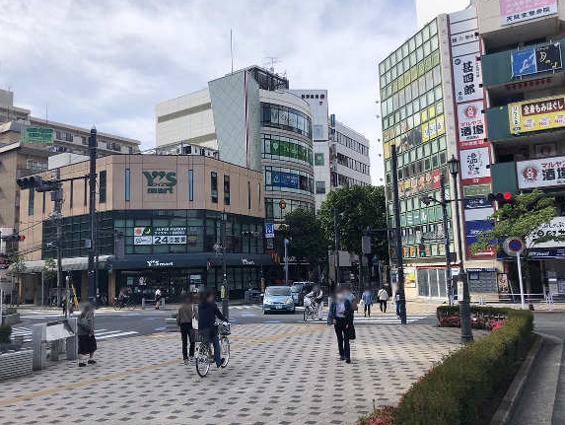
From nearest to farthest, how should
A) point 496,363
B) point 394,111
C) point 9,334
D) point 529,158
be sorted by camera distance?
point 496,363, point 9,334, point 529,158, point 394,111

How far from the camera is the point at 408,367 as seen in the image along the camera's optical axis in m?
11.2

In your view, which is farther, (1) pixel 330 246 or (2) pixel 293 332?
(1) pixel 330 246

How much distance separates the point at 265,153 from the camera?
59073mm

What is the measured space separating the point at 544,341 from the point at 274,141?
1878 inches

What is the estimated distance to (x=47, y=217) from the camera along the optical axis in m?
48.9

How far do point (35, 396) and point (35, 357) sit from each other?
2.99m

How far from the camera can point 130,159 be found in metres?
44.5

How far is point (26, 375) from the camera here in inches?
448

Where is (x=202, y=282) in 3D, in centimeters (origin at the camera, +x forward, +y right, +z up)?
(4486, -742, -649)

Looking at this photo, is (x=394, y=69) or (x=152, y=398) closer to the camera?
(x=152, y=398)

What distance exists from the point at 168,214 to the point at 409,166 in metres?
22.3

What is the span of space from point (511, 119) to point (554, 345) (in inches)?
953

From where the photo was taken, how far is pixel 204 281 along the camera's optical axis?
45082 millimetres

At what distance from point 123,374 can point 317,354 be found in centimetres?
522

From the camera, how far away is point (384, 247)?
52.2 m

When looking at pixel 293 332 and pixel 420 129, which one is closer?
pixel 293 332

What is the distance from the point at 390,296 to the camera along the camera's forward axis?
47.2m

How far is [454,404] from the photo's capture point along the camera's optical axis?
17.4ft

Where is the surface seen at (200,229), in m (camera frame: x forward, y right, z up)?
(45.56, -7.72, -1.58)

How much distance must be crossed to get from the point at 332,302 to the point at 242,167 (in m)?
40.5

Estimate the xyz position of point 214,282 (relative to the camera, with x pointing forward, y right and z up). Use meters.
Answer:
(46.00, -6.48, -6.66)

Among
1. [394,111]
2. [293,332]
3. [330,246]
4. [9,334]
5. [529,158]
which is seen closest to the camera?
[9,334]
